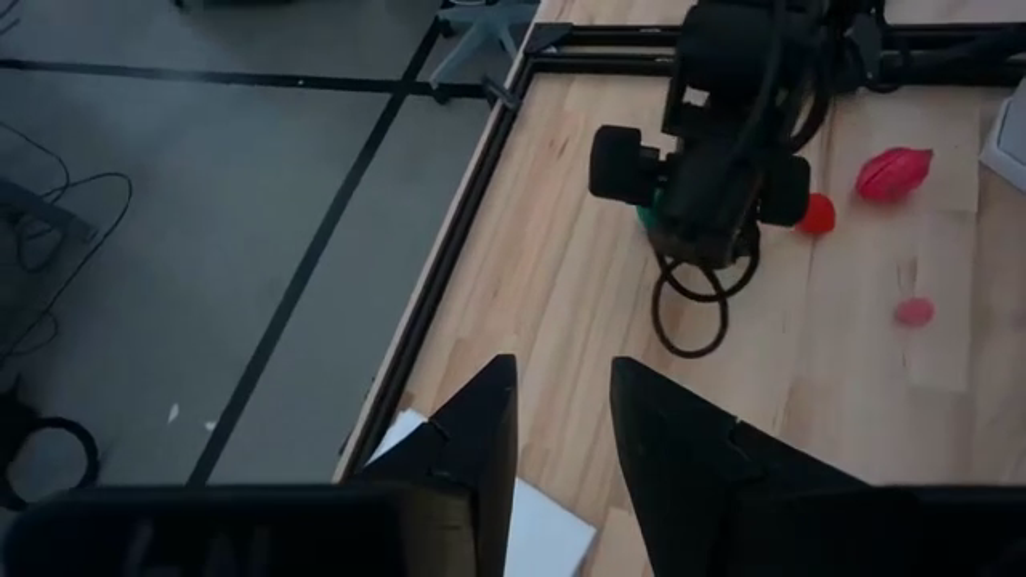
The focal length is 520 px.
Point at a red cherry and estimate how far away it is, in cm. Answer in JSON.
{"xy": [818, 223], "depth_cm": 53.5}
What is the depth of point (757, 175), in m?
0.343
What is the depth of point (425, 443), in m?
0.068
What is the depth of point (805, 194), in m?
0.448
